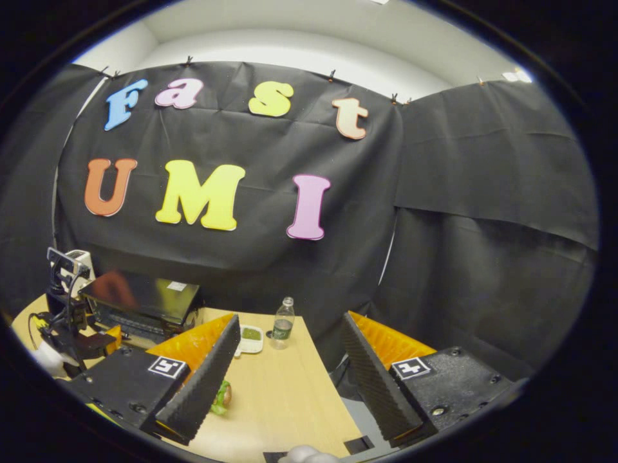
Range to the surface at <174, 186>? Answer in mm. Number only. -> 675
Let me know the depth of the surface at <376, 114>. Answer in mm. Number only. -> 831
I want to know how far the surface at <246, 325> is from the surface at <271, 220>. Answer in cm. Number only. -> 45.4
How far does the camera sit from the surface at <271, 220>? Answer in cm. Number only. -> 77.7
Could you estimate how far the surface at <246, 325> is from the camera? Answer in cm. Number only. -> 63.4
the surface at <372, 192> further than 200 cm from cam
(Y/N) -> N.
